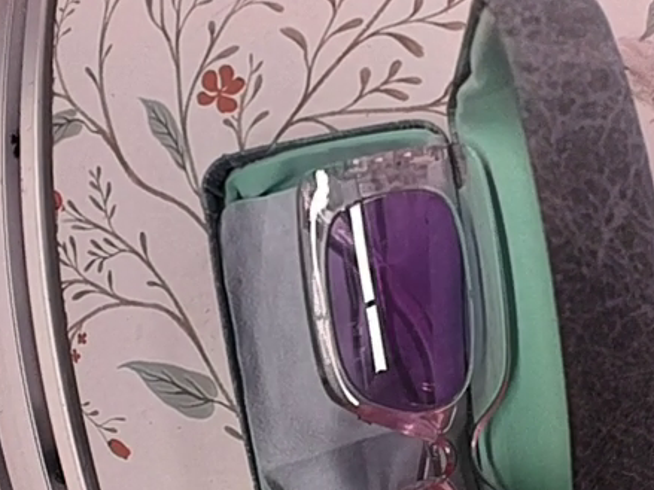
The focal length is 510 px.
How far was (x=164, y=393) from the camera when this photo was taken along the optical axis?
148 mm

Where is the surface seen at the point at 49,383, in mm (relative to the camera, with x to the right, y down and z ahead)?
(-97, 46, 154)

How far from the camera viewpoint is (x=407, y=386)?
0.113 meters

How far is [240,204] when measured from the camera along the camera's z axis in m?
0.132

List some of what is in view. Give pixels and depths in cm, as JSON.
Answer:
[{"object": "grey-blue case", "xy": [601, 295], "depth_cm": 5.3}]

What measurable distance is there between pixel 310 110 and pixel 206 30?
47mm

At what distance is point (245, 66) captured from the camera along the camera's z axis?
15.2 centimetres

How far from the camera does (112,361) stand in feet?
0.496

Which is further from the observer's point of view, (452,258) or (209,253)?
(209,253)

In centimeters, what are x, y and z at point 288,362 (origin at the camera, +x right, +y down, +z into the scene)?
(-1.0, 2.9, 12.5)

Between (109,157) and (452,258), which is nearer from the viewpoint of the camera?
(452,258)

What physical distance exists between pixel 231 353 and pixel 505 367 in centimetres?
7.2

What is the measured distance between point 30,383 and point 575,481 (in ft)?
0.565

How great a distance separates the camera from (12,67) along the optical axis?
167mm

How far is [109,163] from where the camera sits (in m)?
0.156

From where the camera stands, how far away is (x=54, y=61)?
163 millimetres

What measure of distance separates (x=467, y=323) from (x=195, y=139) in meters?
0.097

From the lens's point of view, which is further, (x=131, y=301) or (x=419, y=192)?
(x=131, y=301)
